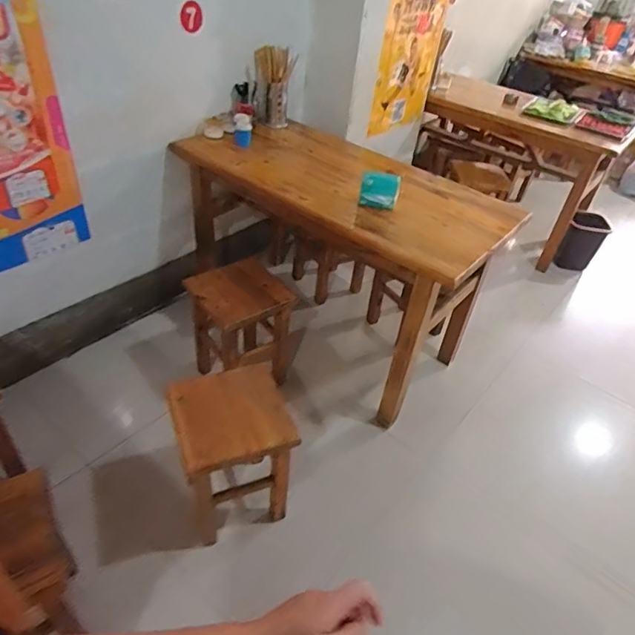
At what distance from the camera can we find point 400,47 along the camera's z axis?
2.159 m

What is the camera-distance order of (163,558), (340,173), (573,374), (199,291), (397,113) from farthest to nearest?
(397,113) > (573,374) > (340,173) > (199,291) > (163,558)

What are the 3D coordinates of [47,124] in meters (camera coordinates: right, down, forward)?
(-0.797, -0.571, 1.458)

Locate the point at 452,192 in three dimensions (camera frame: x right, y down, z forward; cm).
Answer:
(46.4, -43.1, 170.0)

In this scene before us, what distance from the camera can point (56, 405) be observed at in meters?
1.863

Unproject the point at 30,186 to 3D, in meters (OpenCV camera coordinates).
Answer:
(-0.878, -0.400, 1.508)

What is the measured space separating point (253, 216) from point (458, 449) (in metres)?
1.337

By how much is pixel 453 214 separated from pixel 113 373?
4.585ft

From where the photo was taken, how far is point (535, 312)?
243.0 cm

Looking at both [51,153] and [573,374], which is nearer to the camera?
[51,153]

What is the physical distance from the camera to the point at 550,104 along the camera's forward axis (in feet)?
8.179

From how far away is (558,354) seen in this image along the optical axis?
2148 millimetres

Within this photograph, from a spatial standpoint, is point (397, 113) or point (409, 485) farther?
point (397, 113)

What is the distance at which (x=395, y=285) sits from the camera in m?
2.199

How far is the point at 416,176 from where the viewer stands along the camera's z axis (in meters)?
1.729

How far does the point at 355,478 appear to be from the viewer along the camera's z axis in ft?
5.023

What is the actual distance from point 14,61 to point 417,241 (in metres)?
1.236

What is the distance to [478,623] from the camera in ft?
4.510

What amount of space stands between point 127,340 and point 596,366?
1976 millimetres

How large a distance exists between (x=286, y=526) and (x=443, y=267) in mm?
925

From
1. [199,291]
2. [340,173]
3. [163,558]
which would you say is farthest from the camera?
[340,173]

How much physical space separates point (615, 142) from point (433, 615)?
222.3 cm

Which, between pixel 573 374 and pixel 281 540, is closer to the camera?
pixel 281 540
